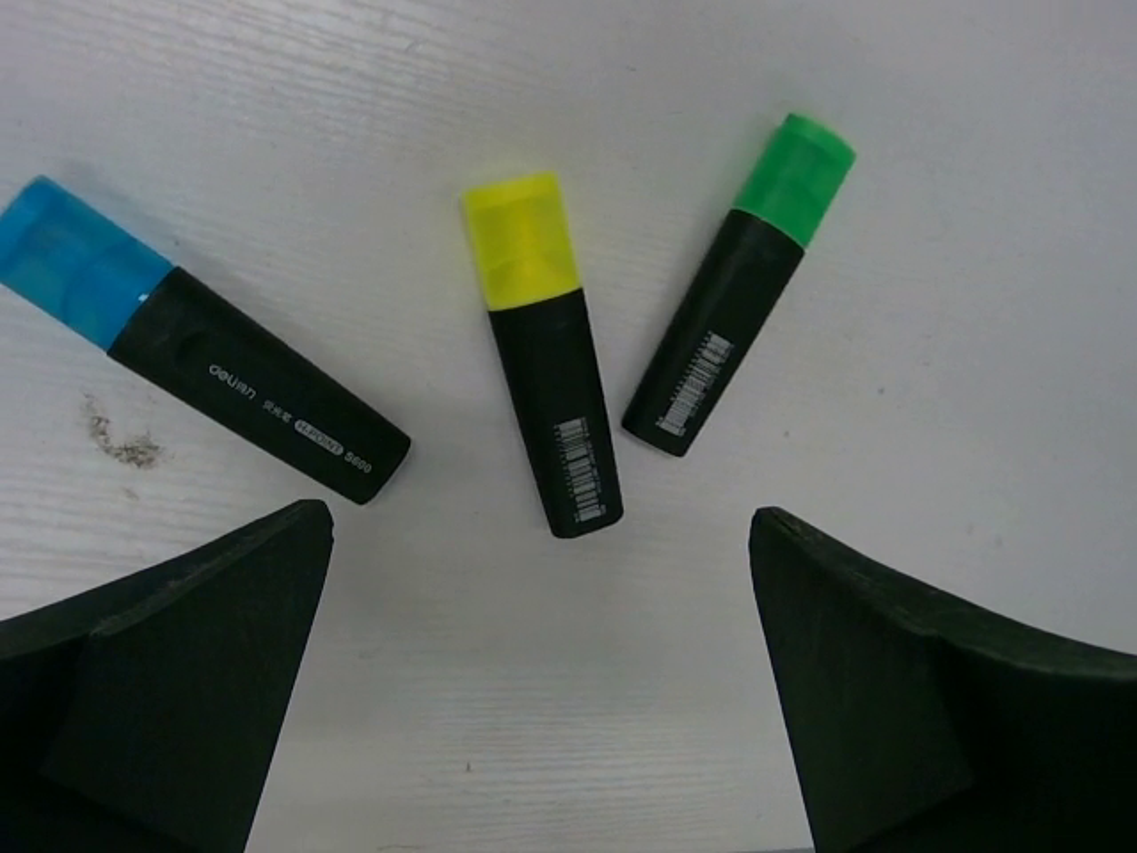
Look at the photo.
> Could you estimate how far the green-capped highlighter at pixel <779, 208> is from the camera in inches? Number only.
7.9
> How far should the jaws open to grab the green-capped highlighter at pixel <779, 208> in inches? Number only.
1.0
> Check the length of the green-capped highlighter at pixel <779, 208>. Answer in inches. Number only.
4.1
